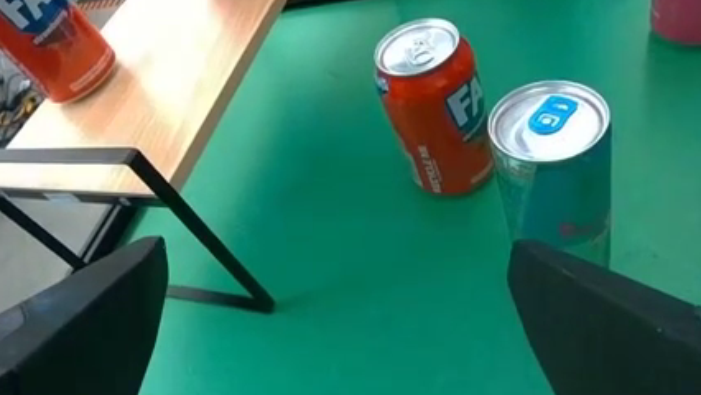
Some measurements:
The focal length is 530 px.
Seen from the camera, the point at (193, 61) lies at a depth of 37.5 cm.
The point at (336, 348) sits 37.1 cm from the camera.
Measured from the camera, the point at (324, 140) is 50.3 cm away.
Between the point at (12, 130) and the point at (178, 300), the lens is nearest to the point at (178, 300).
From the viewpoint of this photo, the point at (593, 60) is 45.5 cm away.
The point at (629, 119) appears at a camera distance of 40.9 cm.
